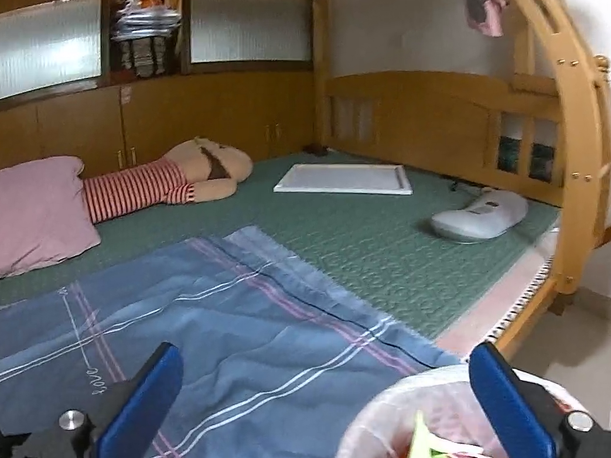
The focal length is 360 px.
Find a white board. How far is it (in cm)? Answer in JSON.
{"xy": [345, 178], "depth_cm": 142.6}
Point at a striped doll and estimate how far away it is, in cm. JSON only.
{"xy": [164, 186], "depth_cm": 118.4}
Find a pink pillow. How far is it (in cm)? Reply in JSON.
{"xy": [17, 215], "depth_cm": 76.1}
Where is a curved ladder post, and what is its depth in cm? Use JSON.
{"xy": [574, 163], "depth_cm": 65.2}
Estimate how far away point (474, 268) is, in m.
0.763
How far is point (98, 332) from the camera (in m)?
0.546
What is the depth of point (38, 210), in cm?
81.3
